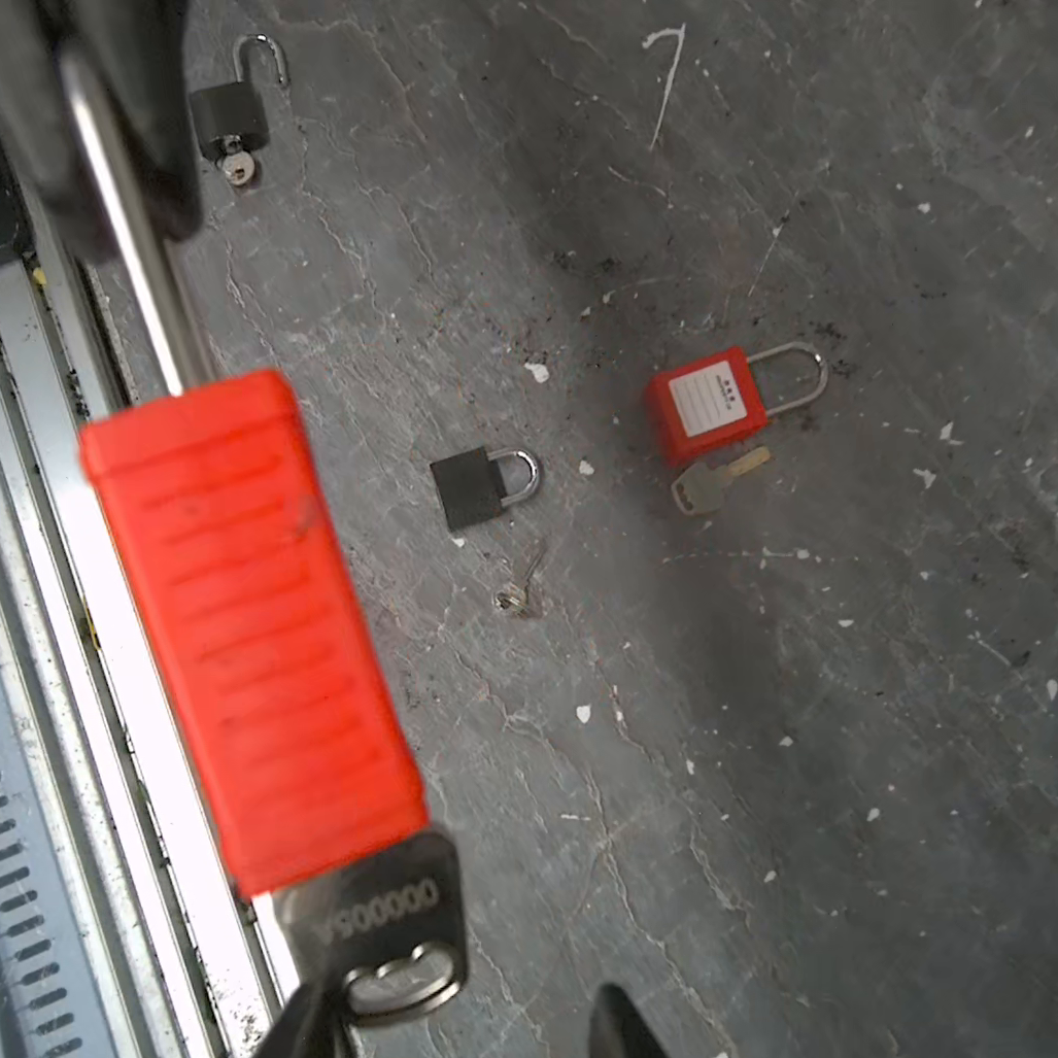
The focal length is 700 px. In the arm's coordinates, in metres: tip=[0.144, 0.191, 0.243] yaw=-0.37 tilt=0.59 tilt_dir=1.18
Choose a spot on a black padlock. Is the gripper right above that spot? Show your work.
Black padlock: at (475, 491)
Going straight down, the gripper lands at: (454, 1014)
Offset right in the image: about 0.012 m
Offset up in the image: about 0.135 m
Image right, in the arm's axes = (cos(yaw), sin(yaw)) = (cos(-0.37), sin(-0.37)) = (0.932, -0.362)
Image up, in the arm's axes = (-sin(yaw), cos(yaw)) = (0.362, 0.932)
Move = offset right * image right + offset up * image up = 0.012 * (0.932, -0.362) + 0.135 * (0.362, 0.932) = (0.060, 0.121) m
Goal = tip + move = (0.144, 0.191) + (0.060, 0.121) = (0.204, 0.312) m
Distance to move = sqrt(0.060^2 + 0.121^2) = 0.135 m
Lined up (within 0.02 m)? 0.135 >= 0.02, so no
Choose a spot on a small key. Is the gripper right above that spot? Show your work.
Small key: at (702, 482)
Going straight down, the gripper lands at: (454, 1014)
Offset right in the image: about 0.124 m
Offset up in the image: about 0.142 m
Image right, in the arm's axes = (cos(yaw), sin(yaw)) = (cos(-0.37), sin(-0.37)) = (0.932, -0.362)
Image up, in the arm's axes = (-sin(yaw), cos(yaw)) = (0.362, 0.932)
Move = offset right * image right + offset up * image up = 0.124 * (0.932, -0.362) + 0.142 * (0.362, 0.932) = (0.167, 0.087) m
Goal = tip + move = (0.144, 0.191) + (0.167, 0.087) = (0.311, 0.278) m
Distance to move = sqrt(0.167^2 + 0.087^2) = 0.188 m
Lined up (within 0.02 m)? 0.188 >= 0.02, so no
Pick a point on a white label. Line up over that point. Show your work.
White label: at (708, 401)
Going straight down, the gripper lands at: (454, 1014)
Offset right in the image: about 0.121 m
Offset up in the image: about 0.174 m
Image right, in the arm's axes = (cos(yaw), sin(yaw)) = (cos(-0.37), sin(-0.37)) = (0.932, -0.362)
Image up, in the arm's axes = (-sin(yaw), cos(yaw)) = (0.362, 0.932)
Move = offset right * image right + offset up * image up = 0.121 * (0.932, -0.362) + 0.174 * (0.362, 0.932) = (0.176, 0.118) m
Goal = tip + move = (0.144, 0.191) + (0.176, 0.118) = (0.320, 0.309) m
Distance to move = sqrt(0.176^2 + 0.118^2) = 0.212 m
Lined up to begin with (within 0.02 m)? 0.212 >= 0.02, so no
